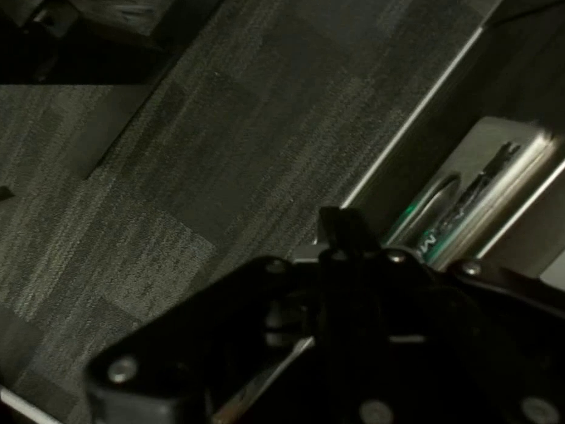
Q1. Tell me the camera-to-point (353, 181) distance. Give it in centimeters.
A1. 110.4 cm

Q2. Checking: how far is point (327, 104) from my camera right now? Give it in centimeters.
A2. 105.9 cm

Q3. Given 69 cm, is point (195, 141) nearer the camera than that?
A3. No

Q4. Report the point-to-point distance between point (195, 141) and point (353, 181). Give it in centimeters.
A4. 40.3 cm

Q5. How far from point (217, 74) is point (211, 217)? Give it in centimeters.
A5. 35.6 cm

